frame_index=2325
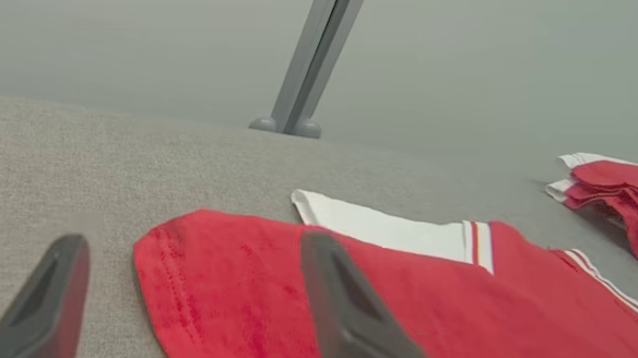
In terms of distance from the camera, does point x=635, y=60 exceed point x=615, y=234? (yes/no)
Yes.
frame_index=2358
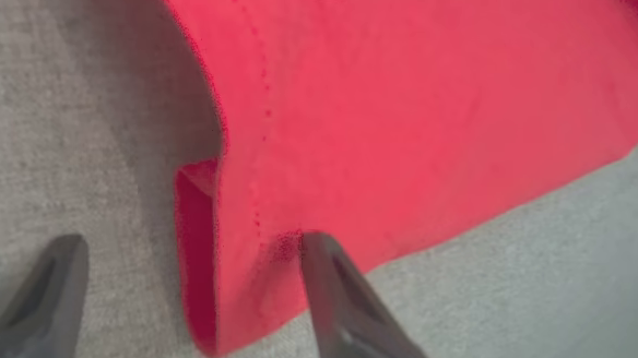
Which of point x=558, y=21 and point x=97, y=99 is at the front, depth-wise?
Point x=97, y=99.
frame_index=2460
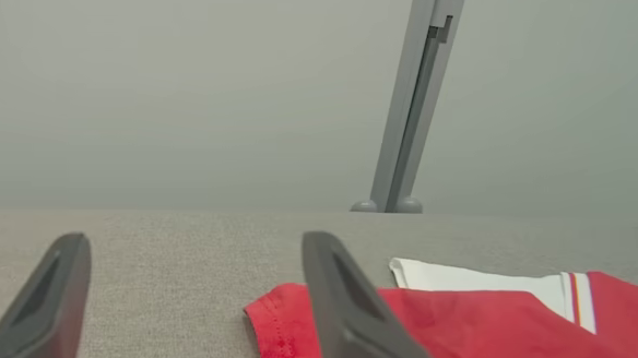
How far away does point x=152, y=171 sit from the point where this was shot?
29.3 in.
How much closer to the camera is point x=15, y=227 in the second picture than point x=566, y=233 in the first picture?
14.8 in.
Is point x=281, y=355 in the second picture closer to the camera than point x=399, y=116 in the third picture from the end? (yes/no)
Yes.
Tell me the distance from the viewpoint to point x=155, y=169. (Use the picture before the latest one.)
4.4 in.
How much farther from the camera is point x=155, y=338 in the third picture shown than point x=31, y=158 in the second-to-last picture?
7.9 in.
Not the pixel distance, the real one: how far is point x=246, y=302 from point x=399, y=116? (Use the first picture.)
26.3 in.
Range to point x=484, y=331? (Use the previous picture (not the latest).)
7.8 in.
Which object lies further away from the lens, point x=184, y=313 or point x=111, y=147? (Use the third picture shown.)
Point x=111, y=147.
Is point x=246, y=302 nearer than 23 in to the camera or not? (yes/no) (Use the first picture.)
Yes.
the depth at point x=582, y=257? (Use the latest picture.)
19.0 in.
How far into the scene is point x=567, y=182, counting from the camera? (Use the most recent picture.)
36.5 in.
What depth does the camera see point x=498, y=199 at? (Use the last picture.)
36.0 in.
